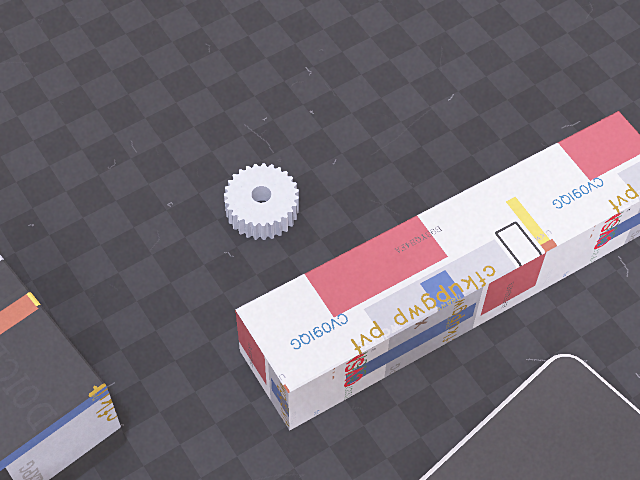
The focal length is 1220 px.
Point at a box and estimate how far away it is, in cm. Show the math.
Pixel: (443, 271)
Opposite edges: (423, 213), (483, 321)
Span in pixels = sqrt((483 - 423)**2 + (321 - 213)**2) = 124 px
Actual span ~ 5.7 cm
Depth = focal length * actual span / span in pixels = 1220 * 5.7 / 124 = 56.1 cm
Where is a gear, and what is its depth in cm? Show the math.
Pixel: (255, 191)
Opposite edges: (225, 202), (298, 202)
Span in pixels = 298 - 225 = 73 px
Actual span ~ 3.4 cm
Depth = focal length * actual span / span in pixels = 1220 * 3.4 / 73 = 56.8 cm
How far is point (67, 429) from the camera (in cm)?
47.2
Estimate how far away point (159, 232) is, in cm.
57.4
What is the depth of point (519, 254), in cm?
52.1
